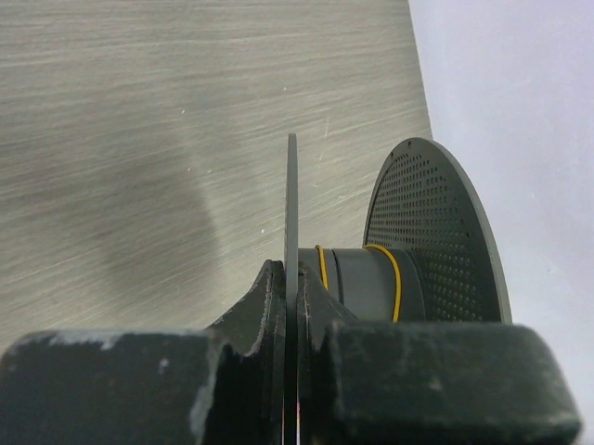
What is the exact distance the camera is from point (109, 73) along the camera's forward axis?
12.69 inches

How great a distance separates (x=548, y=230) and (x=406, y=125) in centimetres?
28.5

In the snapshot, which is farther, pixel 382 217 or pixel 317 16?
pixel 317 16

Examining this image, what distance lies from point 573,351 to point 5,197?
0.819m

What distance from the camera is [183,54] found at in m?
0.362

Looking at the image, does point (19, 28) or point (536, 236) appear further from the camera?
point (536, 236)

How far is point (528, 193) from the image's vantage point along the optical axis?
58.6 cm

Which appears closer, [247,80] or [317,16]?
[247,80]

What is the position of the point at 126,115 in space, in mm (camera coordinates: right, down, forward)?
(-157, -100, 331)

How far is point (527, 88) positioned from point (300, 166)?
1.229 feet

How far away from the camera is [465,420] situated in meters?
0.029

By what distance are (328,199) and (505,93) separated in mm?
341

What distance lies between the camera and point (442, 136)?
64.1cm

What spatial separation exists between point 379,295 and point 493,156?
53.9 centimetres

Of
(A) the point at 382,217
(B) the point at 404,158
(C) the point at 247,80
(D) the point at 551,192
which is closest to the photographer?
(B) the point at 404,158

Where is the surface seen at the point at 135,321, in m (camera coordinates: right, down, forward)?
(-0.152, 0.091, 0.340)

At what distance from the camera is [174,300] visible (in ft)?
1.187

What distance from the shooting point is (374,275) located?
18.1cm

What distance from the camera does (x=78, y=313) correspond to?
1.020 ft

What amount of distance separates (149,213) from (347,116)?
0.296 m

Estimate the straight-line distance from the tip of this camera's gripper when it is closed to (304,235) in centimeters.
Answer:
31.1

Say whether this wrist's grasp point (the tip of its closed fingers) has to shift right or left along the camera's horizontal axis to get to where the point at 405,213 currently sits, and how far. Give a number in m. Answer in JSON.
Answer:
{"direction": "right", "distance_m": 0.061}

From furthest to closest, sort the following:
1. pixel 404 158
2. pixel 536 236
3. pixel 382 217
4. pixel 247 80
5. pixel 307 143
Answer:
pixel 536 236 → pixel 307 143 → pixel 247 80 → pixel 382 217 → pixel 404 158

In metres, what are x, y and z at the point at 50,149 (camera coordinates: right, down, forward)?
(-0.204, -0.062, 0.297)

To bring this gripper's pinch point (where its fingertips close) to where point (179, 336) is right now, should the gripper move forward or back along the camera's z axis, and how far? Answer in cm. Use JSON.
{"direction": "back", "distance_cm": 11.5}

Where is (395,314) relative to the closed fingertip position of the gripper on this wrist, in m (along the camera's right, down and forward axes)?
(0.048, 0.023, 0.018)

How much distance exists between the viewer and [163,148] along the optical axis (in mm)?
352
